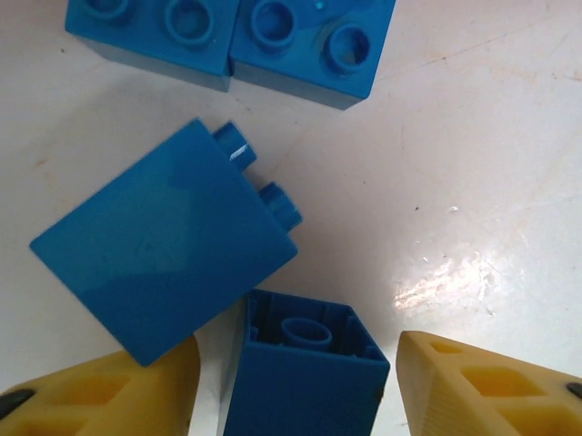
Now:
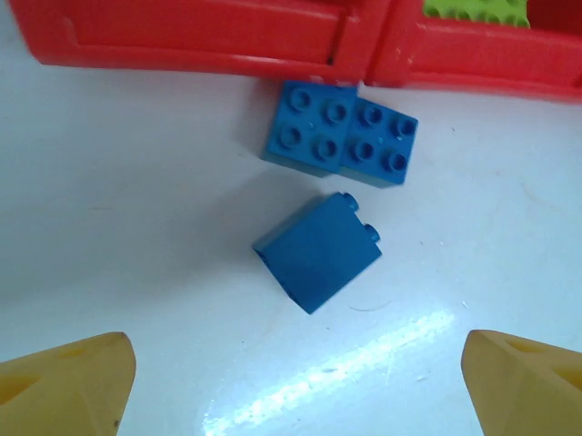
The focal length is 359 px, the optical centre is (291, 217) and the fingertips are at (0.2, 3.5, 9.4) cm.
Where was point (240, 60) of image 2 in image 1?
out of view
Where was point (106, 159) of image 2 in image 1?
out of view
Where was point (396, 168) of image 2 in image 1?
[350, 62]
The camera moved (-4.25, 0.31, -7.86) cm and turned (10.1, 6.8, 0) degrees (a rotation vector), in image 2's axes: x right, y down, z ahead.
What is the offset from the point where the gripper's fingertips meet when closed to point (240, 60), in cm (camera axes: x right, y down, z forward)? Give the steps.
In image 1: out of view, so can't triangulate
Estimated depth ≈ 12.8 cm
Right of the camera = (x - centre x) × depth / focal length = (240 - 291) × 12.8 / 359 = -1.8 cm
Down from the camera = (y - centre y) × depth / focal length = (60 - 217) × 12.8 / 359 = -5.6 cm
Offset = (right, down, depth) - fingertips = (-1.8, -5.6, 12.8) - (0.2, 3.5, 9.4) = (-2.0, -9.1, 3.4) cm
Between the fingers? no
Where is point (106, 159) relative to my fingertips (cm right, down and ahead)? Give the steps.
In image 1: out of view, so can't triangulate
Estimated depth ≈ 15.0 cm
Right of the camera = (x - centre x) × depth / focal length = (106 - 291) × 15.0 / 359 = -7.7 cm
Down from the camera = (y - centre y) × depth / focal length = (159 - 217) × 15.0 / 359 = -2.4 cm
Offset = (right, down, depth) - fingertips = (-7.7, -2.4, 15.0) - (0.2, 3.5, 9.4) = (-7.9, -5.9, 5.6) cm
Between the fingers? no
